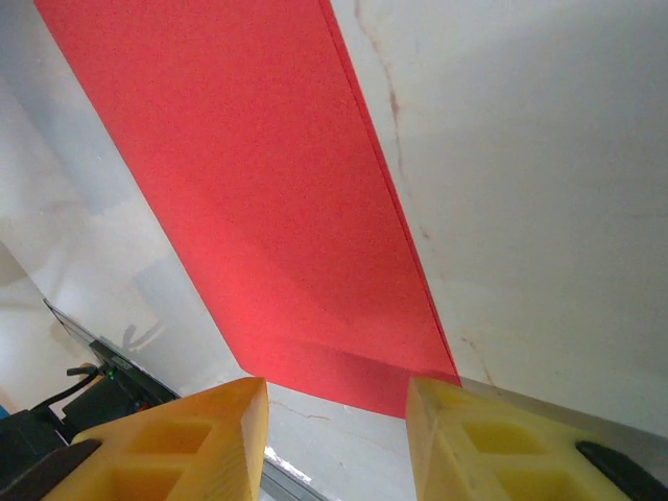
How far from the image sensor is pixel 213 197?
0.114m

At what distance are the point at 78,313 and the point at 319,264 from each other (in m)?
0.455

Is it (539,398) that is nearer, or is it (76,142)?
(539,398)

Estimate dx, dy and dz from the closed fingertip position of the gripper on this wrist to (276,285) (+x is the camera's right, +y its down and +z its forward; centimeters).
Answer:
(-1.8, -2.4, 2.5)

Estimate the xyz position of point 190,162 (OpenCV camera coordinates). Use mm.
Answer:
(-38, -24, 111)

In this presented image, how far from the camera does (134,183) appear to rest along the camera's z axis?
0.476 ft

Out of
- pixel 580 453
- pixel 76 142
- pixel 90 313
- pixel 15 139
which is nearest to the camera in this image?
pixel 580 453

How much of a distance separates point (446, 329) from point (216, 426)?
0.047 metres

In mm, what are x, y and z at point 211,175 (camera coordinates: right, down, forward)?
(-32, -20, 108)

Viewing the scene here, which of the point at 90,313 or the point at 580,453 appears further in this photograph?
the point at 90,313

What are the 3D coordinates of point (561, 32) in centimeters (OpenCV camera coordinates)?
(2.5, -2.4, 4.5)

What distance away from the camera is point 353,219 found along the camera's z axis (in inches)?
3.24

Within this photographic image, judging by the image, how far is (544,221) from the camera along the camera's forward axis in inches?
2.27

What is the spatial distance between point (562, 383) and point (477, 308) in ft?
0.063

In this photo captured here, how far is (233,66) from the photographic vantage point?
80mm

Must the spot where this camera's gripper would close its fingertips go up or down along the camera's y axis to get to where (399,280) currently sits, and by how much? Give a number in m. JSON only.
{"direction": "up", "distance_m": 0.028}

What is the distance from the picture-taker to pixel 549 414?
0.255 feet

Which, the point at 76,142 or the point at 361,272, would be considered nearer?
the point at 361,272

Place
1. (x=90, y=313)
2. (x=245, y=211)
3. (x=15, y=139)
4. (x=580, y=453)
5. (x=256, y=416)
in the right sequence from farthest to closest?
1. (x=90, y=313)
2. (x=15, y=139)
3. (x=245, y=211)
4. (x=256, y=416)
5. (x=580, y=453)

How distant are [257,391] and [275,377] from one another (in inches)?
3.19

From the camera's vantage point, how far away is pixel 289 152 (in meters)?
0.083

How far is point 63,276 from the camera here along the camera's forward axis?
380mm

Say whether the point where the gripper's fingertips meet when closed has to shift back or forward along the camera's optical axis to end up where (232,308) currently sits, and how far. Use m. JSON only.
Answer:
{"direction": "forward", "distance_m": 0.057}

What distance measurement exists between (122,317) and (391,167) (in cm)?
29.2

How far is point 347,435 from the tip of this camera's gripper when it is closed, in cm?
6.4

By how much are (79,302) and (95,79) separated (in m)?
0.347

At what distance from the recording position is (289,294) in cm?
11.6
